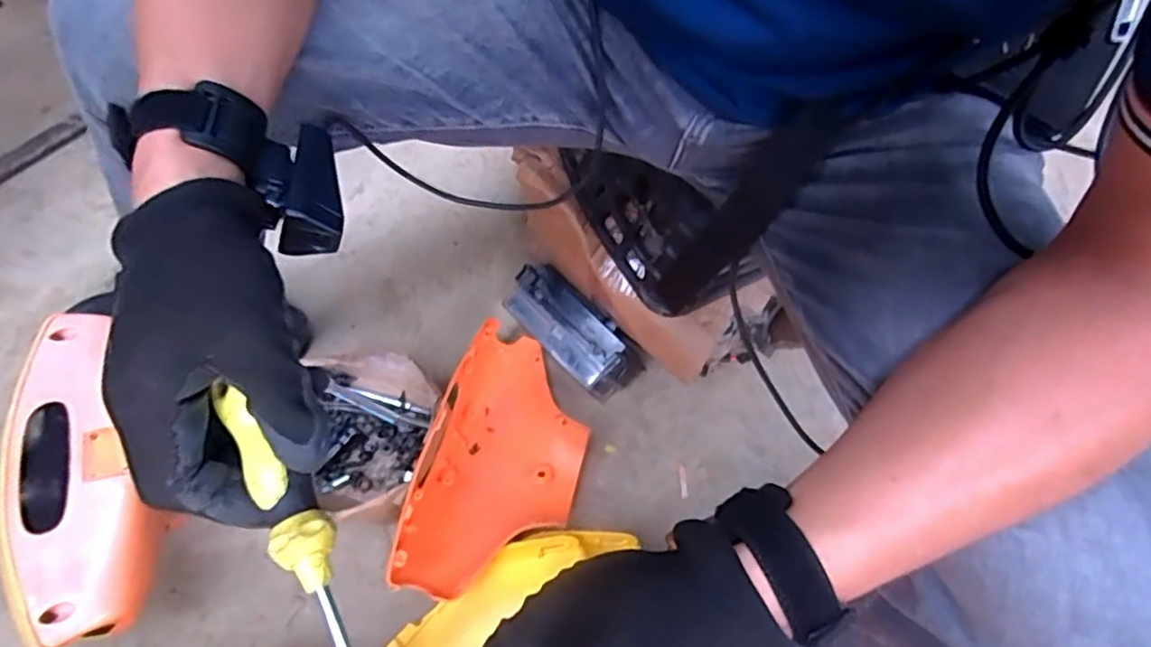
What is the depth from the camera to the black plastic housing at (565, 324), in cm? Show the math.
Opposite edges: (517, 273), (628, 385)
Actual span across the line of sight: about 19.4 cm
Span in pixels = sqrt((628 - 517)^2 + (385 - 273)^2) = 158 px
Focal length: about 630 px
Distance from the camera = focal length * actual span / span in pixels = 630 * 19.4 / 158 = 77.4 cm
